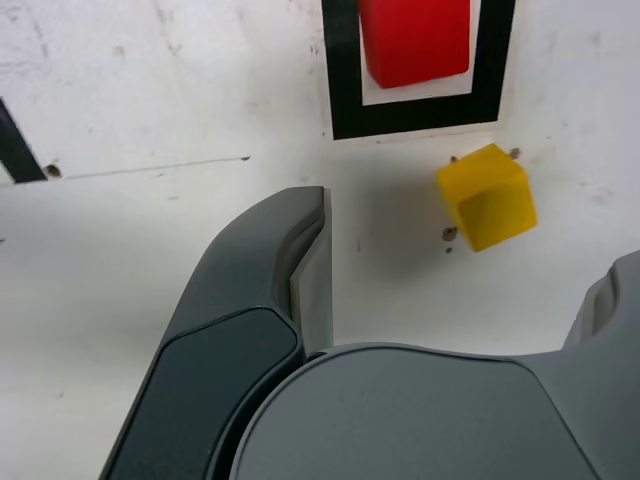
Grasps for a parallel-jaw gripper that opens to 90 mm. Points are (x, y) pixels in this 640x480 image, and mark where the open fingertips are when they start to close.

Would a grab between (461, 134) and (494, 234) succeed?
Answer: Yes

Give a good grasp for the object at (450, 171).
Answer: [[427, 212], [526, 167]]

